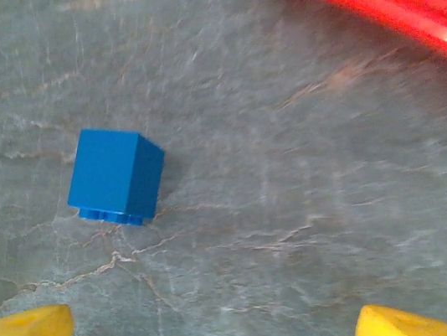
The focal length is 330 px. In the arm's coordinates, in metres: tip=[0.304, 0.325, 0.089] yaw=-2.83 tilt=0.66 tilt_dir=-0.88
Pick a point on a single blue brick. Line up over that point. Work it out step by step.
Single blue brick: pixel (116, 177)
Spot straight below the gripper: (255, 291)
Offset right in the image ~ -0.057 m
Offset up in the image ~ 0.053 m
Image right, in the arm's axes = (cos(yaw), sin(yaw)) = (cos(-2.83), sin(-2.83)) = (-0.952, -0.307)
Image up, in the arm's axes = (-sin(yaw), cos(yaw)) = (0.307, -0.952)
Move = offset right * image right + offset up * image up = -0.057 * (-0.952, -0.307) + 0.053 * (0.307, -0.952) = (0.071, -0.033) m
New position = tip + move = (0.304, 0.325) + (0.071, -0.033) = (0.375, 0.292) m
Length of the move = sqrt(0.071**2 + (-0.033)**2) = 0.078 m
Already lined up (within 0.02 m)? 0.078 >= 0.02, so no
